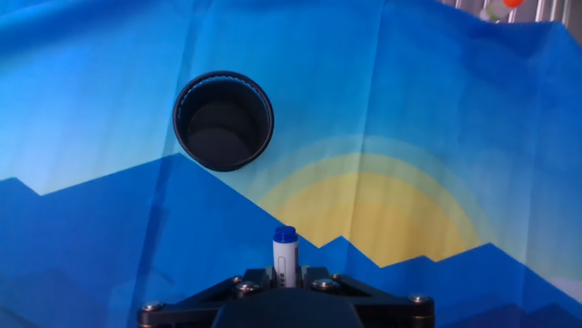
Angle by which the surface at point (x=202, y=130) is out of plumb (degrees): 89
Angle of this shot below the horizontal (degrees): 79
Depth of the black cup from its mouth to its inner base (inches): 3.6
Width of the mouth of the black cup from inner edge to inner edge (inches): 3.2
